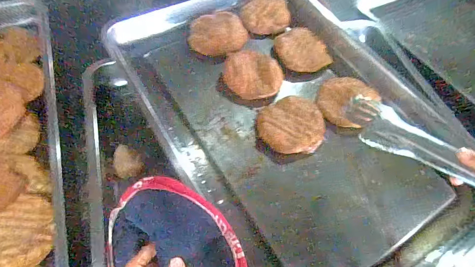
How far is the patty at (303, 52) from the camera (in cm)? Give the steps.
Endpoints: (292, 28), (314, 72)
True size ≈ 9.1 cm
Apparent size = √((314 − 292)² + (72 − 28)²) = 49 px
Focal length ≈ 310 px
Distance = focal length × true size / apparent size = 310 × 9.1 / 49 = 57.6 cm
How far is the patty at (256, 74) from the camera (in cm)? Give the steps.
Endpoints: (222, 74), (283, 74)
True size ≈ 10.5 cm
Apparent size = 283 − 222 = 61 px
Distance = focal length × true size / apparent size = 310 × 10.5 / 61 = 53.4 cm
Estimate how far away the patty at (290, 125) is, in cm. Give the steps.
Endpoints: (255, 125), (325, 125)
True size ≈ 11.0 cm
Apparent size = 325 − 255 = 70 px
Distance = focal length × true size / apparent size = 310 × 11.0 / 70 = 48.7 cm
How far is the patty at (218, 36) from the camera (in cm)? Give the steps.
Endpoints: (187, 36), (249, 36)
True size ≈ 11.3 cm
Apparent size = 249 − 187 = 62 px
Distance = focal length × true size / apparent size = 310 × 11.3 / 62 = 56.5 cm
